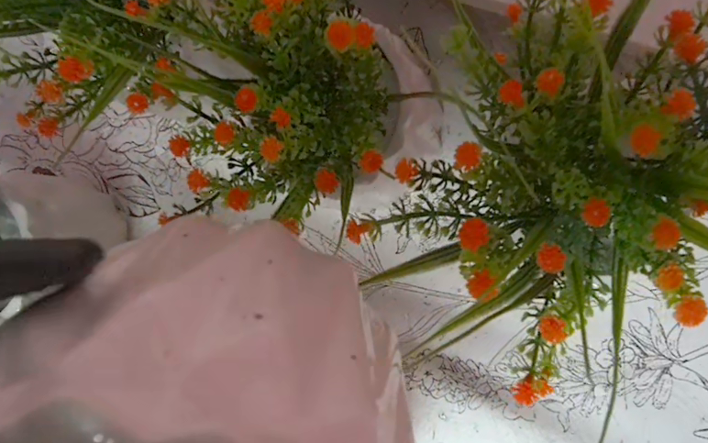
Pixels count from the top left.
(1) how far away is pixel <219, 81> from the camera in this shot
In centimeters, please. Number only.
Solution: 23.7
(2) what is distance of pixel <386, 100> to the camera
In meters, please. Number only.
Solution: 0.233
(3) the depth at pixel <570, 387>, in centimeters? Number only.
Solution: 33.2
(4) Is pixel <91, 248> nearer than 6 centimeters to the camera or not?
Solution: No
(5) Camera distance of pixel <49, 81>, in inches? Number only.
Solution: 9.6
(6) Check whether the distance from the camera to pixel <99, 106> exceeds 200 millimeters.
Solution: Yes
